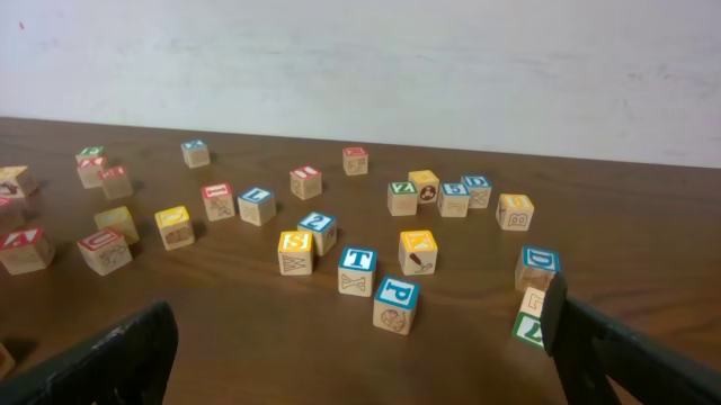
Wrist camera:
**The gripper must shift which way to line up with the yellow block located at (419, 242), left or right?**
Right.

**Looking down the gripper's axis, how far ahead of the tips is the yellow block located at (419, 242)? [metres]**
0.228 m.

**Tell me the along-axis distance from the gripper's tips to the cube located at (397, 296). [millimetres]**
156 mm.

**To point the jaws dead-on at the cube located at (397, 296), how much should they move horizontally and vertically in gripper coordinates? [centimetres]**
3.0 cm to the right, 11.4 cm down.

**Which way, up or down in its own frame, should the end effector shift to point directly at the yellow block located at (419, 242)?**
Down.

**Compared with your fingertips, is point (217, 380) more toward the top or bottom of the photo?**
Bottom.

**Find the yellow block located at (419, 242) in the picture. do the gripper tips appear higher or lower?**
Lower.

